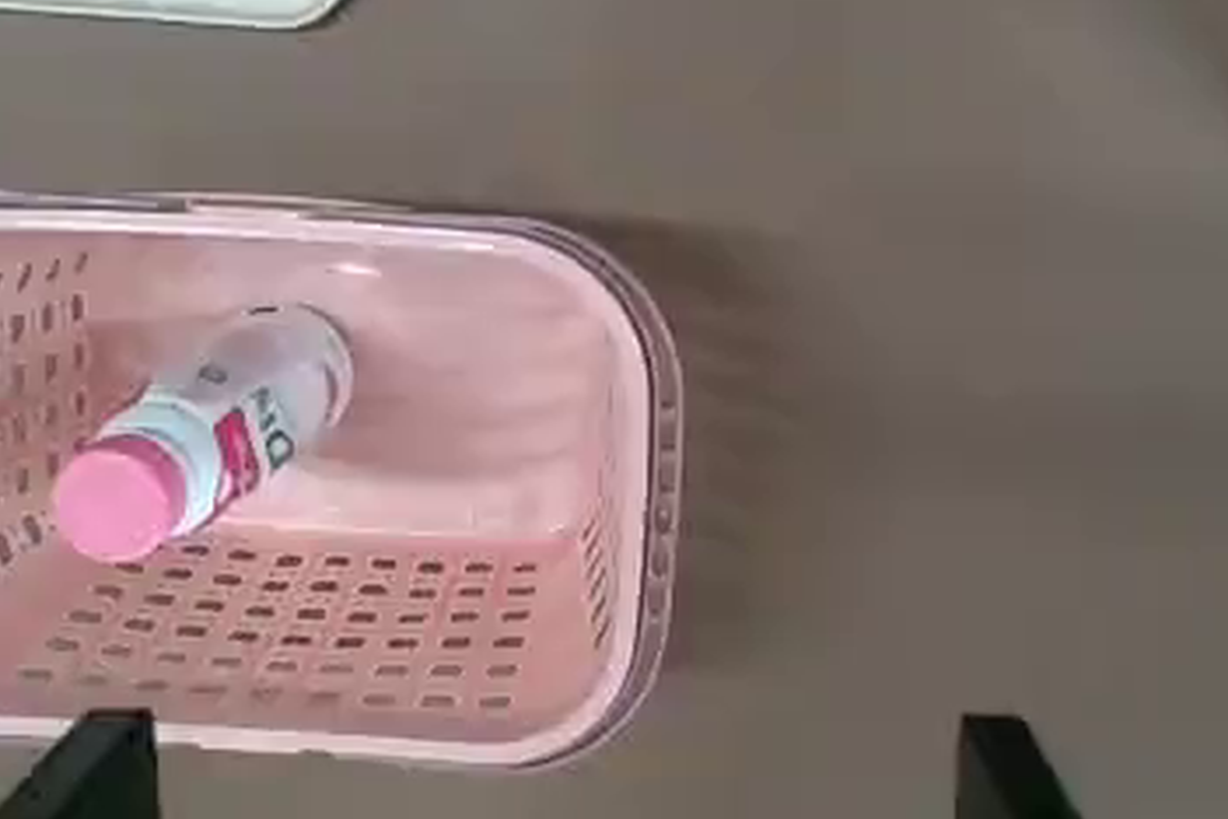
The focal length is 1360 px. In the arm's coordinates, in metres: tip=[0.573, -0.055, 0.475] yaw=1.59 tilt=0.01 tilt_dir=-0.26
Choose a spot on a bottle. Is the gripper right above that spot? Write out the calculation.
Bottle: at (225, 421)
Spot straight below the gripper: (633, 317)
Error right in the image ~ -0.146 m
Error up in the image ~ -0.040 m
Image right, in the arm's axes = (cos(yaw), sin(yaw)) = (cos(1.59), sin(1.59)) = (-0.019, 1.000)
Image up, in the arm's axes = (-sin(yaw), cos(yaw)) = (-1.000, -0.019)
Move = error right * image right + error up * image up = -0.146 * (-0.019, 1.000) + (-0.040) * (-1.000, -0.019) = (0.043, -0.145) m
Target = tip + move = (0.573, -0.055) + (0.043, -0.145) = (0.616, -0.200) m
Length of the move = sqrt(0.043**2 + (-0.145)**2) = 0.151 m
Lined up (within 0.02 m)? 0.151 >= 0.02, so no
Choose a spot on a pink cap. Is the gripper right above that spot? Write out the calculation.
Pink cap: at (117, 498)
Spot straight below the gripper: (633, 317)
Error right in the image ~ -0.165 m
Error up in the image ~ -0.053 m
Image right, in the arm's axes = (cos(yaw), sin(yaw)) = (cos(1.59), sin(1.59)) = (-0.019, 1.000)
Image up, in the arm's axes = (-sin(yaw), cos(yaw)) = (-1.000, -0.019)
Move = error right * image right + error up * image up = -0.165 * (-0.019, 1.000) + (-0.053) * (-1.000, -0.019) = (0.056, -0.164) m
Target = tip + move = (0.573, -0.055) + (0.056, -0.164) = (0.629, -0.219) m
Length of the move = sqrt(0.056**2 + (-0.164)**2) = 0.173 m
Lined up (within 0.02 m)? 0.173 >= 0.02, so no
